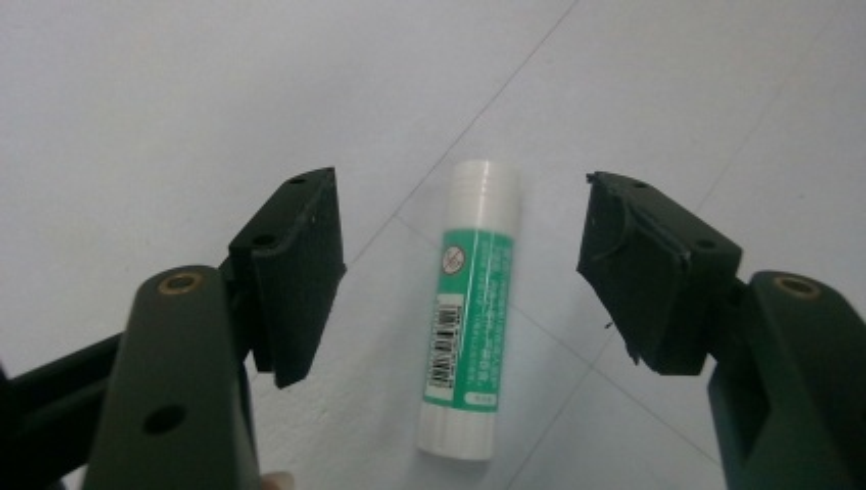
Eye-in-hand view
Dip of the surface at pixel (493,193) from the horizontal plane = 13 deg
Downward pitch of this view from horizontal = 76 deg
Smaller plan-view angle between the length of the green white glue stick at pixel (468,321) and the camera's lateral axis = 81 deg
